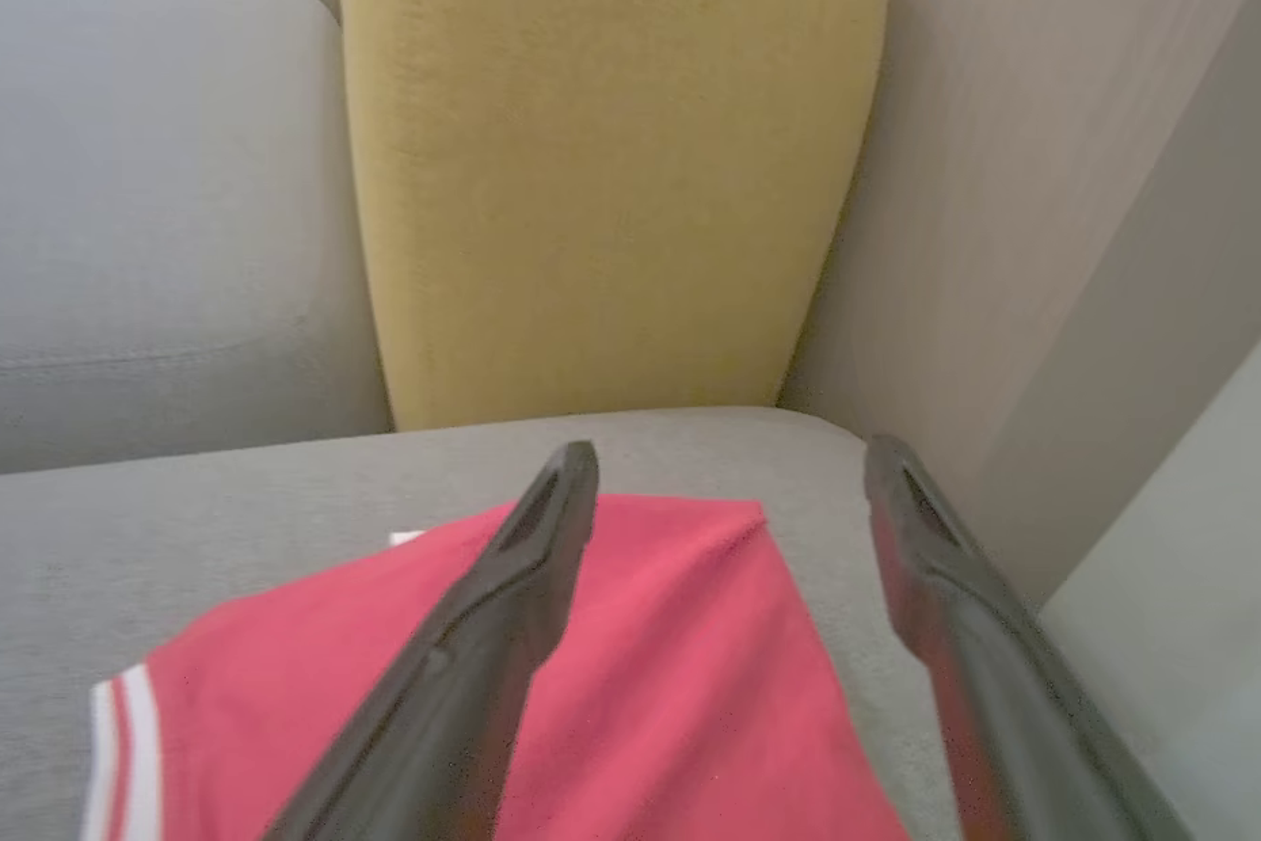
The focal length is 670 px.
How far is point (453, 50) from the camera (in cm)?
32.0
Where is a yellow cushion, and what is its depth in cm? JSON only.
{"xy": [598, 137], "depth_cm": 35.7}
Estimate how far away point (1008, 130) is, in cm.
36.6
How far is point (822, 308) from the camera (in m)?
0.535
